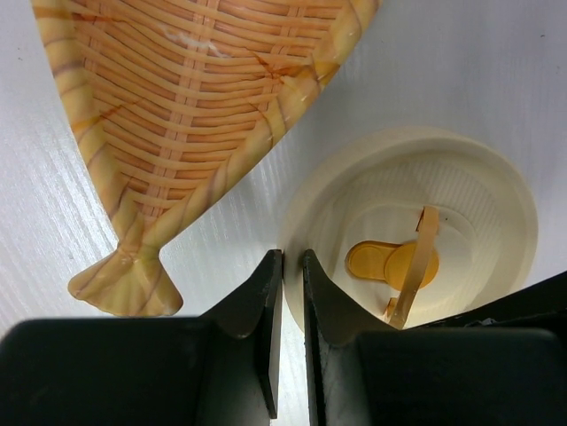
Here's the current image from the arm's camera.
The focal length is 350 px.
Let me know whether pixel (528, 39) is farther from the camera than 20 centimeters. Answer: Nope
